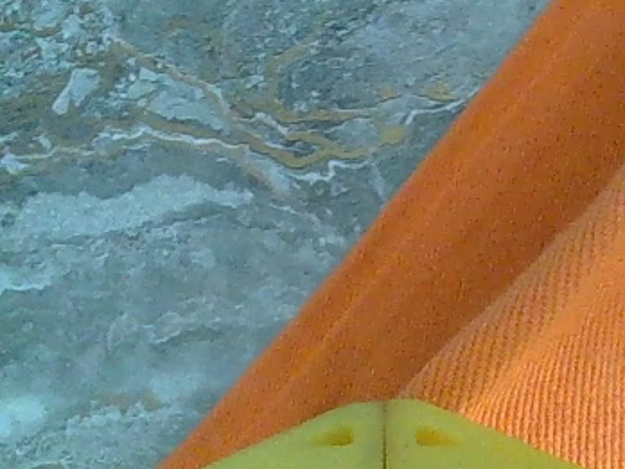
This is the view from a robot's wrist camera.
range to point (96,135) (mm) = 195
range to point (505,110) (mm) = 156
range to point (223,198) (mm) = 186
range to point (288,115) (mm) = 178
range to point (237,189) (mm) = 185
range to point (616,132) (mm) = 143
